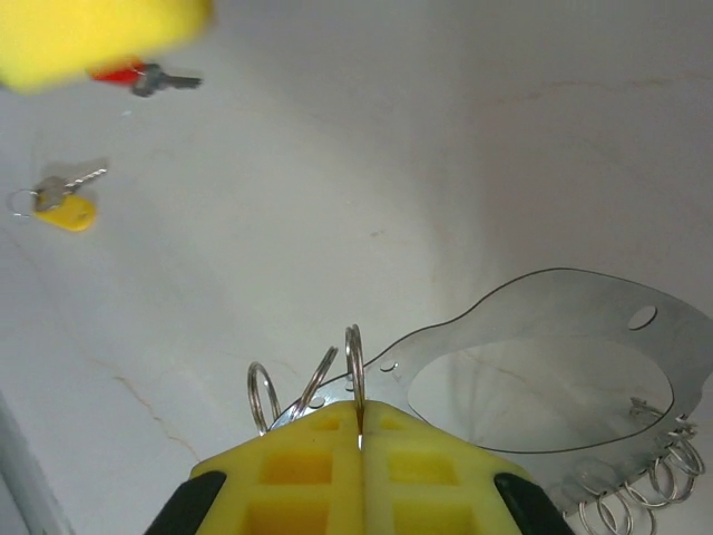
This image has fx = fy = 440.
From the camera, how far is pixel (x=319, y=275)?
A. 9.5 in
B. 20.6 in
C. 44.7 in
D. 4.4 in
A.
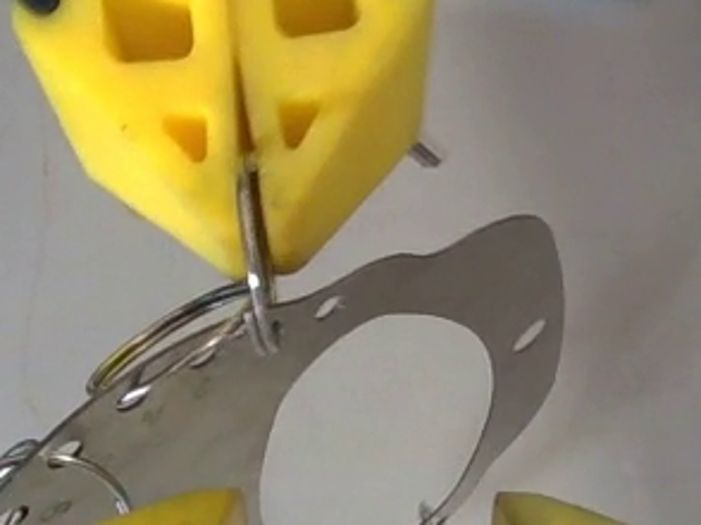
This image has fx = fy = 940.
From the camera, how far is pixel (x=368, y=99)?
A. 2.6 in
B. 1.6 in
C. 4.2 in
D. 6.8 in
C.
